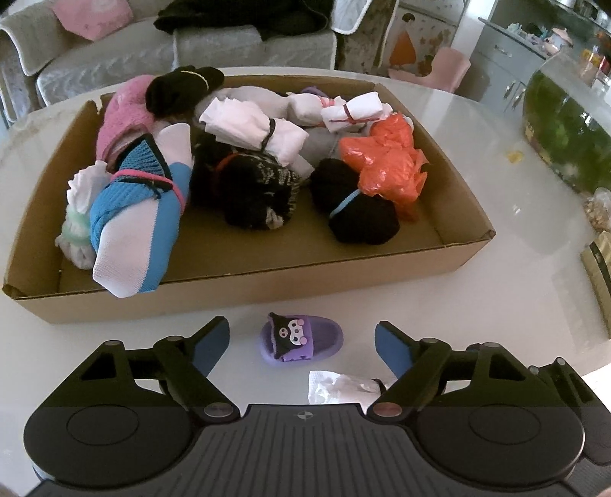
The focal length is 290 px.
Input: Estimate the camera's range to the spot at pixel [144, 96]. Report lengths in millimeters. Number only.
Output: 166
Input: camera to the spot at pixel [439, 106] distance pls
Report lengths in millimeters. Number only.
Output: 388
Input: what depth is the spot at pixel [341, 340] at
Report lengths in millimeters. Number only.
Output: 151
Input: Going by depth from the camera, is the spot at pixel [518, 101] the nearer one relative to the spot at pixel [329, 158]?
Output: No.
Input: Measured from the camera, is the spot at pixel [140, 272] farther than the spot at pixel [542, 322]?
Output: No.
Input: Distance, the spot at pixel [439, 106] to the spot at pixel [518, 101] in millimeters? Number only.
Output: 861
